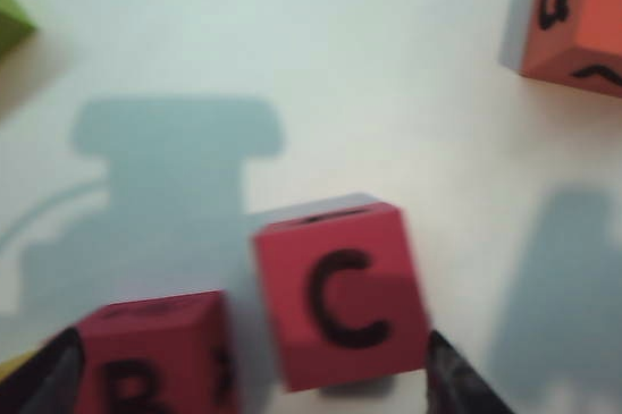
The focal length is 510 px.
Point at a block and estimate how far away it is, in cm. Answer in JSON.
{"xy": [338, 280], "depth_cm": 16.6}
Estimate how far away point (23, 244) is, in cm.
22.3
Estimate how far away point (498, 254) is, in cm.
21.2
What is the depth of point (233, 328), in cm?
21.7
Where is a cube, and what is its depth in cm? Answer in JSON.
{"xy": [157, 352], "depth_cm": 17.0}
